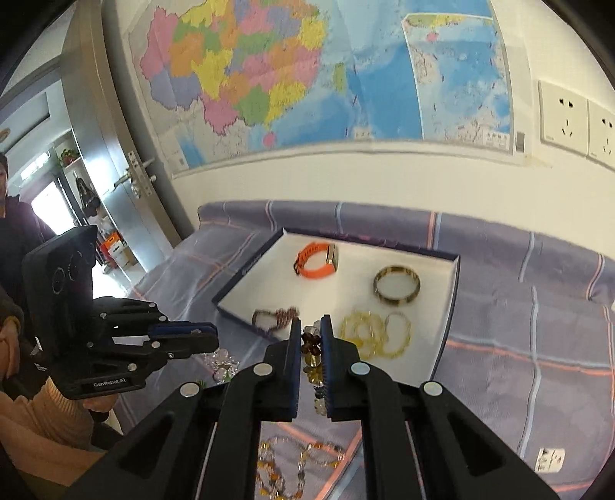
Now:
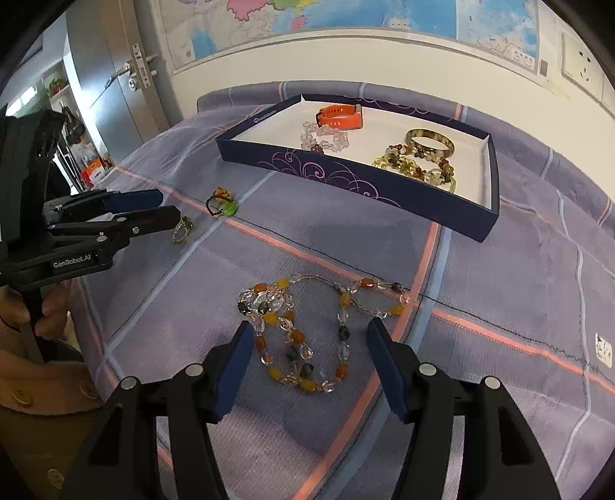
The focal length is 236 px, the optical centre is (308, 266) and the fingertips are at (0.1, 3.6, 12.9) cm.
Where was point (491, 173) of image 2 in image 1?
[447, 320]
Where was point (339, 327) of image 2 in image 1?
[298, 472]
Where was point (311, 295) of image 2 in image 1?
[284, 450]
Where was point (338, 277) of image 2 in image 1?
[302, 440]
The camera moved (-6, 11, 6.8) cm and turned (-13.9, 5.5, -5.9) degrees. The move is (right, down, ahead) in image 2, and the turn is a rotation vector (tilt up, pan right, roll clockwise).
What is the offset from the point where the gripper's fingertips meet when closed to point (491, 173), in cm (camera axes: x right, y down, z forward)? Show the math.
Same point in image 1: (447, 320)
Lens distortion: too large to triangulate
Depth ≈ 16.8 cm
Right of the camera ≈ 18.0 cm
Down from the camera ≈ -9.1 cm
Offset = (right, down, depth) − fingertips = (18.0, -9.1, 16.8) − (0.1, 3.6, 12.9) = (17.9, -12.7, 3.9) cm
Between the fingers? no
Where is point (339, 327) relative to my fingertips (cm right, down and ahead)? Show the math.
Same point in image 1: (298, 472)
Lens distortion: too large to triangulate
Depth ≈ 12.6 cm
Right of the camera ≈ 1.7 cm
Down from the camera ≈ 3.4 cm
Offset = (right, down, depth) − fingertips = (1.7, 3.4, 12.6) − (0.1, 3.6, 12.9) = (1.6, -0.2, -0.3) cm
Between the fingers? yes
